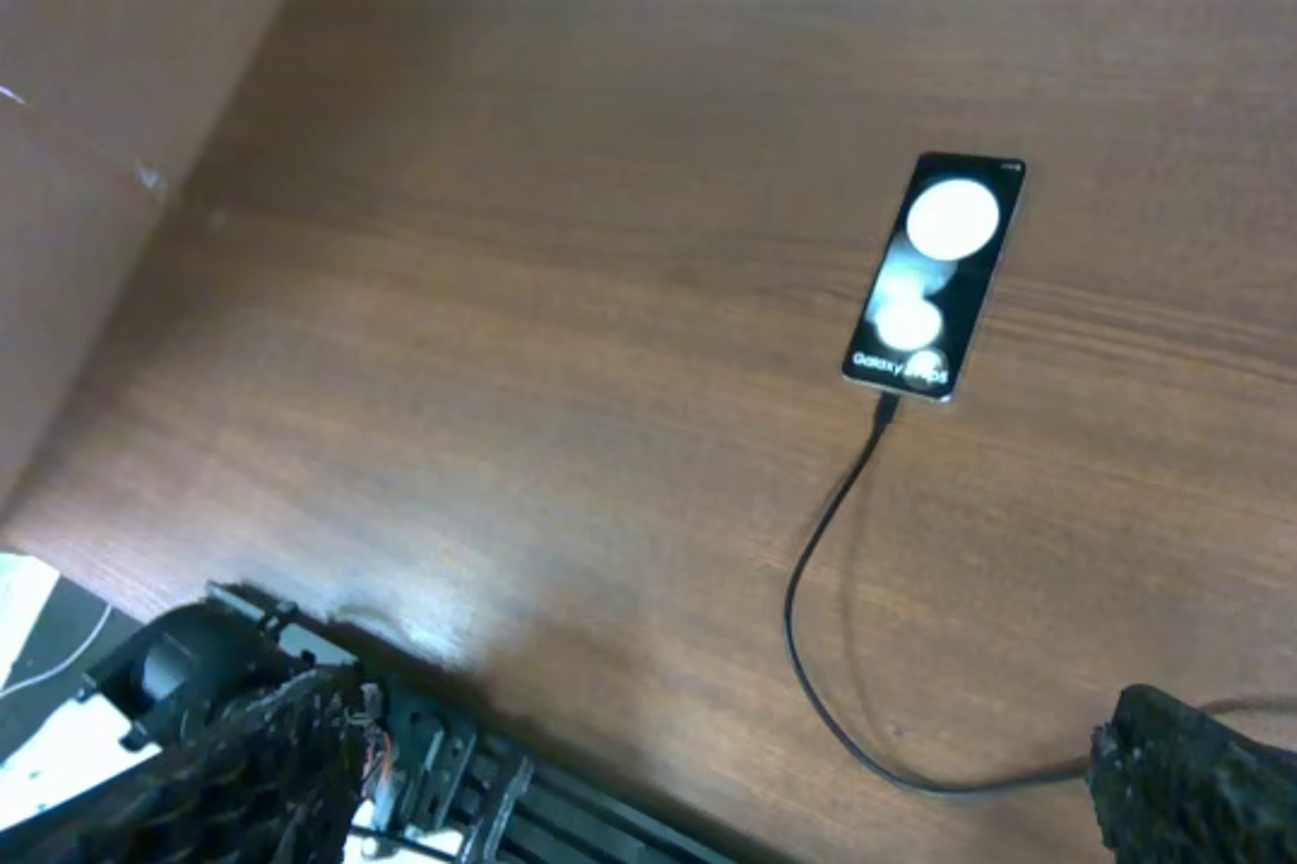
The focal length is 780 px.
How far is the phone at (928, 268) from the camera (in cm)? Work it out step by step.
Physical span ≈ 7.0 cm
Opposite edges: (886, 253), (988, 289)
Span in pixels = √((988 - 886)² + (289 - 253)²) = 108 px
Depth = focal length · physical span / span in pixels = 780 · 7.0 / 108 = 50.6 cm
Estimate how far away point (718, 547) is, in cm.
48.3
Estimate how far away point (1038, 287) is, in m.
0.46
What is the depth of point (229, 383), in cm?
70.9
